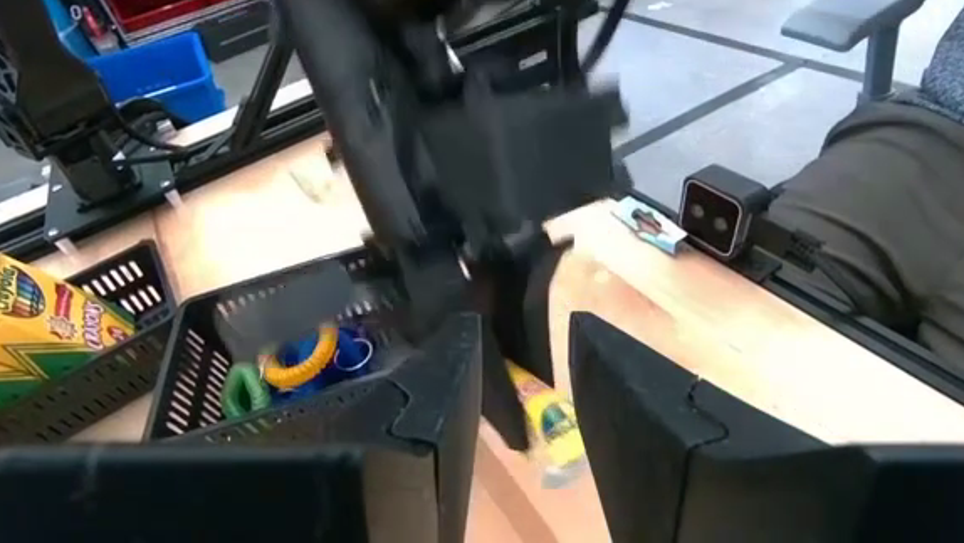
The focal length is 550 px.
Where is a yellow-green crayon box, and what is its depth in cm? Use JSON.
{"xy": [34, 325], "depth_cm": 33.1}
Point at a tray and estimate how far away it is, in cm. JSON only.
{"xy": [68, 402], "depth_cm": 34.5}
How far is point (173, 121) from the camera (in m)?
0.71
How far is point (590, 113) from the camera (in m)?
0.17
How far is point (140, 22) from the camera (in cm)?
313.0
